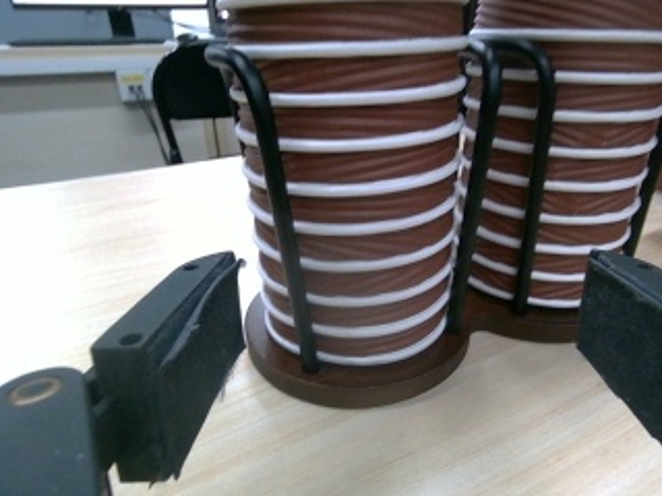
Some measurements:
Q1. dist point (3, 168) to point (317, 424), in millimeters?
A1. The distance is about 1545 mm.

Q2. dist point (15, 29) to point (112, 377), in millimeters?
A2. The distance is about 1954 mm.

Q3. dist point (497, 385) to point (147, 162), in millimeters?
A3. The distance is about 1539 mm.

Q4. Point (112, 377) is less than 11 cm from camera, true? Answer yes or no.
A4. Yes.

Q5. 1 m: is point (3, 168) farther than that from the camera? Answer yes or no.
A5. Yes.

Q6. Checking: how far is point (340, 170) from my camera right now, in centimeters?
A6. The camera is 14.5 cm from point (340, 170).

